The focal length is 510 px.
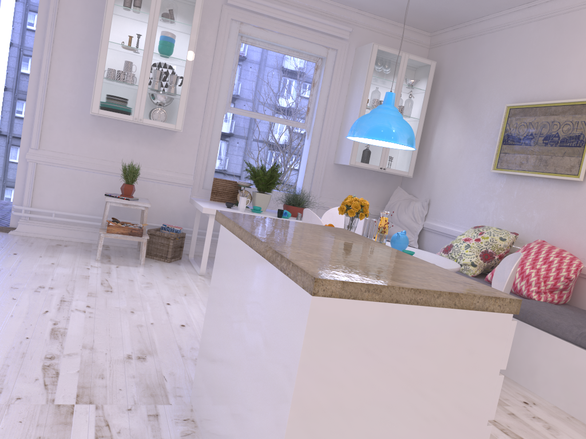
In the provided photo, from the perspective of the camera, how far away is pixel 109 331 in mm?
2860

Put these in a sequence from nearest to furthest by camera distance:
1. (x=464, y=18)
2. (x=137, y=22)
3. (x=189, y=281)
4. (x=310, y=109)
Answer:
1. (x=189, y=281)
2. (x=137, y=22)
3. (x=464, y=18)
4. (x=310, y=109)

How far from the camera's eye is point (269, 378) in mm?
1402

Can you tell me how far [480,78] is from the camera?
5125 millimetres

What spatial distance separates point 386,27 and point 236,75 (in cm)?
182

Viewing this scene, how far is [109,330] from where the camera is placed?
2868 millimetres

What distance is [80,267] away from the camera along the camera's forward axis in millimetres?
4052

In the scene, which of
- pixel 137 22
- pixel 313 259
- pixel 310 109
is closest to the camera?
pixel 313 259

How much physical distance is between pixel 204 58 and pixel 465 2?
8.52ft

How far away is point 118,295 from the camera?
11.6 feet

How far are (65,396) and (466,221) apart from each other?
402cm

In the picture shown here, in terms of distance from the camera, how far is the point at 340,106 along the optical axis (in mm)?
5759

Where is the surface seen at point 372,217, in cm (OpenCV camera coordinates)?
(96, -2, 613)

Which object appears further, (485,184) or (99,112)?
(485,184)

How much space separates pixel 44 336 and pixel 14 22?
6.53m

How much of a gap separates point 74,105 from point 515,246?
4.24 m

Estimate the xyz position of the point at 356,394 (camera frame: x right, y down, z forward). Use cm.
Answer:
(16, 45, 131)

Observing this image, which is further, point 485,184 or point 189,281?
point 485,184

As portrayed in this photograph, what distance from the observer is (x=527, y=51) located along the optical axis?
4.58 metres

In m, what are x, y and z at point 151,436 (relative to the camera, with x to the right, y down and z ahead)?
(-0.53, 0.82, 1.91)

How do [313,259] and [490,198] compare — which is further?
[490,198]

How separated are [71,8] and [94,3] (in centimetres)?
21

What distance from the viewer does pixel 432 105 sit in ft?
19.1
